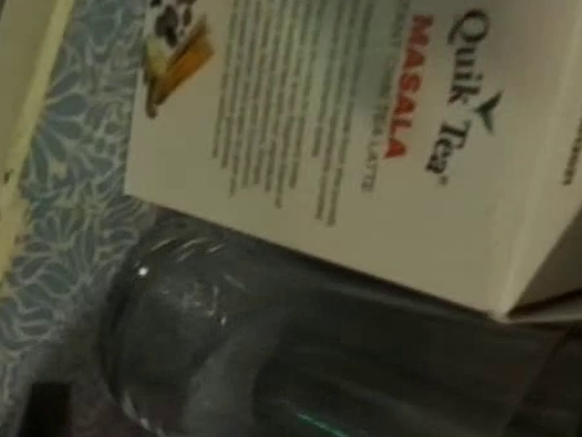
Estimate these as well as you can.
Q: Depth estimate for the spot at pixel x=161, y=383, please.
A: 32.0 cm
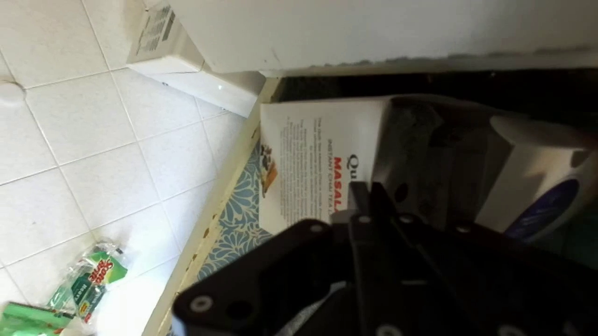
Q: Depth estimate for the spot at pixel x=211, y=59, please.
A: 23.4 cm
